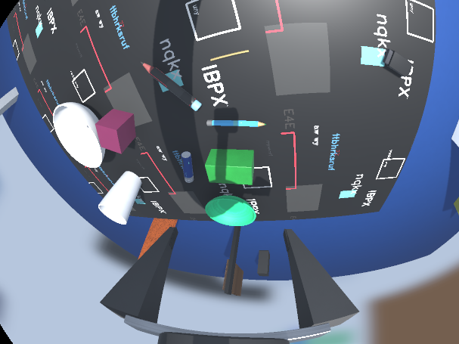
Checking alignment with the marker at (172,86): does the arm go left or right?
left
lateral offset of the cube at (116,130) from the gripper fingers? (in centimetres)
left: 18.1 centimetres
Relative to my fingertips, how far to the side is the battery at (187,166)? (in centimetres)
left: 8.7 centimetres
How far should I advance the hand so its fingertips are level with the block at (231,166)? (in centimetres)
approx. 12.8 centimetres
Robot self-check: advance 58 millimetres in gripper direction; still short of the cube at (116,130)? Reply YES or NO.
YES
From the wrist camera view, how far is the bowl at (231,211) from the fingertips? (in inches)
approx. 10.8 inches
